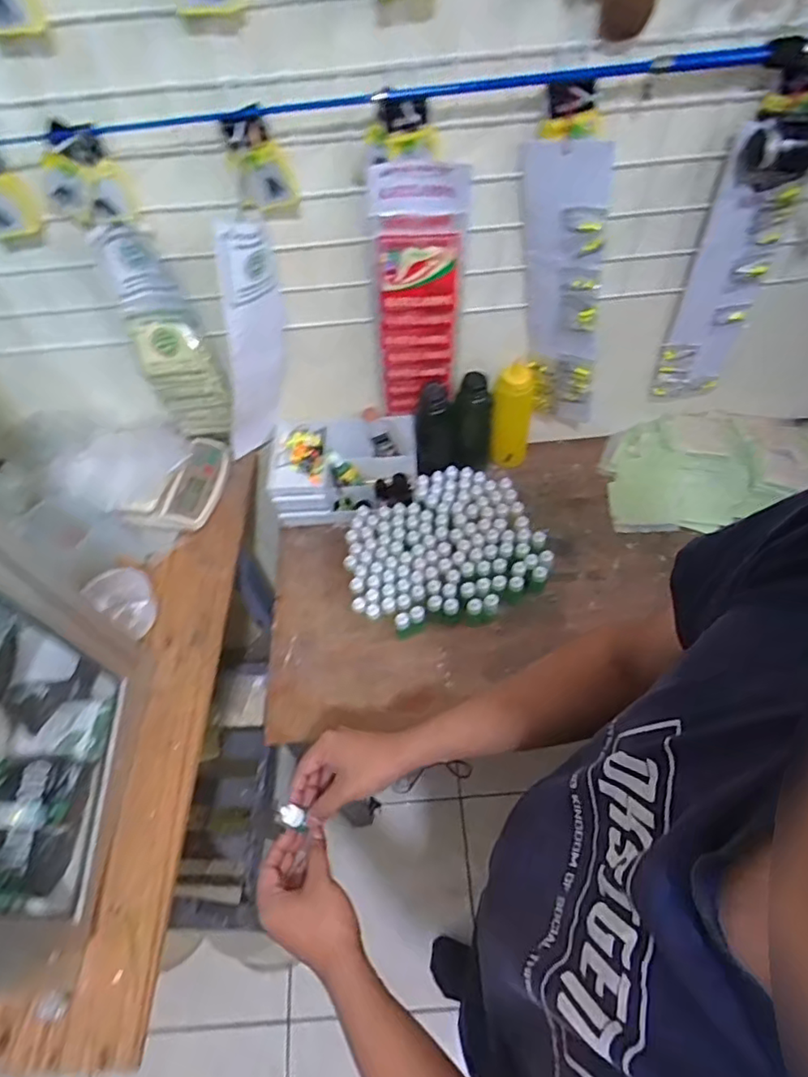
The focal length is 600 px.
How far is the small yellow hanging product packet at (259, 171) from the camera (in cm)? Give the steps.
Opposite edges: (247, 115), (277, 214)
Real span ≈ 11.4 cm
Span in the image = sqrt((277 - 247)^2 + (214 - 115)^2) = 103 px
Distance from the camera = focal length * real span / span in the image = 600 * 11.4 / 103 = 66.4 cm
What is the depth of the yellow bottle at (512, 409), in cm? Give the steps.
Opposite edges: (516, 362), (510, 468)
Real span ≈ 16.9 cm
Span in the image = sqrt((516 - 510)^2 + (468 - 362)^2) = 106 px
Distance from the camera = focal length * real span / span in the image = 600 * 16.9 / 106 = 95.7 cm
